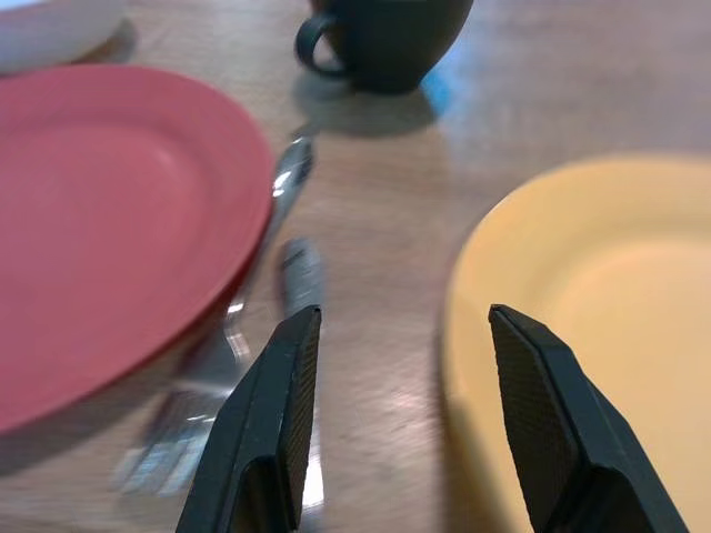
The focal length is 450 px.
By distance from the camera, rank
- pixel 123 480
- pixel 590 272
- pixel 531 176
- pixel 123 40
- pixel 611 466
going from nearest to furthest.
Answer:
1. pixel 611 466
2. pixel 123 480
3. pixel 590 272
4. pixel 531 176
5. pixel 123 40

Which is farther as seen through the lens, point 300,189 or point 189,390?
point 300,189

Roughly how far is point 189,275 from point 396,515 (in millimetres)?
105

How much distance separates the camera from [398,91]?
0.257m

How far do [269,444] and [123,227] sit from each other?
0.150 metres

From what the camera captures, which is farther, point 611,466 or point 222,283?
point 222,283

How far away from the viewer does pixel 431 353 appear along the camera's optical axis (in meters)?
0.154

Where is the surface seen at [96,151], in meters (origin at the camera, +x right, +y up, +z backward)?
(-0.124, 0.050, -0.212)

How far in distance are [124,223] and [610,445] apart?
0.602ft

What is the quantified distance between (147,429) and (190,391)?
16 millimetres

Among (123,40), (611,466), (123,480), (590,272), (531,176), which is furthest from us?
(123,40)

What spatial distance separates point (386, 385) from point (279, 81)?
0.618 feet

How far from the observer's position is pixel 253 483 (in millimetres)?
65

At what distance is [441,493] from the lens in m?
0.128

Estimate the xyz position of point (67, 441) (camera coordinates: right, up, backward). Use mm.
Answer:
(-86, -55, -132)

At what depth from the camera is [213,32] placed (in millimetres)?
297

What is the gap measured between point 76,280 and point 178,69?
158mm

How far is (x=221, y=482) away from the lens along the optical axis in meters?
0.061

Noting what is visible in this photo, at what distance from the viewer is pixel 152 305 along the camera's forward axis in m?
0.155

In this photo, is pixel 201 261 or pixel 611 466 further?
pixel 201 261

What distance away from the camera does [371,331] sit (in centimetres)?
16.0

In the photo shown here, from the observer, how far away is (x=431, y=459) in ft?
0.437

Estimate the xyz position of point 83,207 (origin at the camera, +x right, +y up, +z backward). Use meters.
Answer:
(-0.117, 0.021, -0.192)
